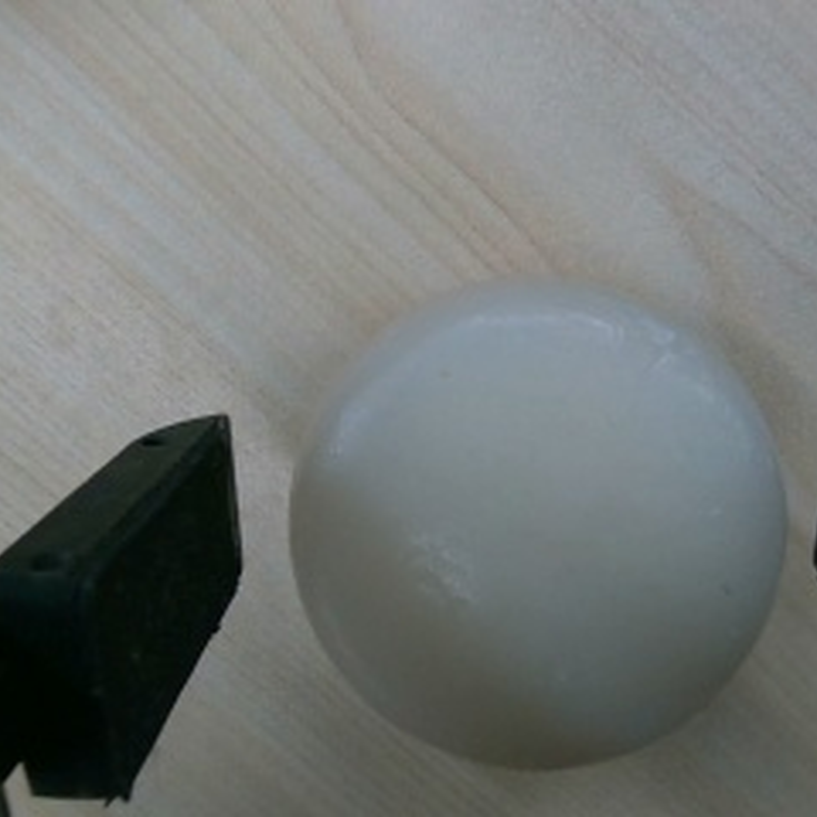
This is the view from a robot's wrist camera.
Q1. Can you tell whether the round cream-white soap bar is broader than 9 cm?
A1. no

